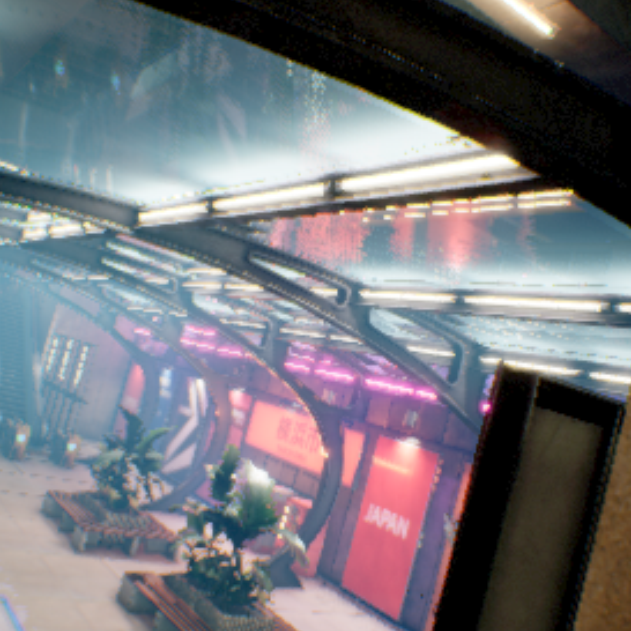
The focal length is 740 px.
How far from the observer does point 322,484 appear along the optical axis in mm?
20251

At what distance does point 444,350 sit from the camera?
13.9 metres

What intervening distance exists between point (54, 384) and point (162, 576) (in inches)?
834

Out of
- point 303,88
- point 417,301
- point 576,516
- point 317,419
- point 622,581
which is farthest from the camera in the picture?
point 303,88

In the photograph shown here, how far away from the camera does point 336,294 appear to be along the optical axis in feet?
39.7

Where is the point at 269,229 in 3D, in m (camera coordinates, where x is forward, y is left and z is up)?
(44.31, 2.61, 4.92)

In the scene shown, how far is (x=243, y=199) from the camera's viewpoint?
720cm

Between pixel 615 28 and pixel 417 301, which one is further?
pixel 615 28

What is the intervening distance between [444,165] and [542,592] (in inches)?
116

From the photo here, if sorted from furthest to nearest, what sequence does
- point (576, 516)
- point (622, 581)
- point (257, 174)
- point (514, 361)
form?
point (257, 174), point (514, 361), point (576, 516), point (622, 581)

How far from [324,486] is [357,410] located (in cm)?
229

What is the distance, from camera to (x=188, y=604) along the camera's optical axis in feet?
47.3

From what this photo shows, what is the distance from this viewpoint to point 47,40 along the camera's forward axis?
79.8ft

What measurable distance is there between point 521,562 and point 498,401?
0.66m

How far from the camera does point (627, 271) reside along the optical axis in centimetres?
4003

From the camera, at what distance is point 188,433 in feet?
102

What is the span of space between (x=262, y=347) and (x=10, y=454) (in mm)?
14258

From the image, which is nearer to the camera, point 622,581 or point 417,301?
point 622,581

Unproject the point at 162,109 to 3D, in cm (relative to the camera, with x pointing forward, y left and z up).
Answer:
(3271, 646, 874)

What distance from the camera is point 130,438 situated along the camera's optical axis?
2166 centimetres

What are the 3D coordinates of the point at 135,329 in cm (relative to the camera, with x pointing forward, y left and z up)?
(3960, 941, -87)

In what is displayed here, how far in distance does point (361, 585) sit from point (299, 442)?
218 inches
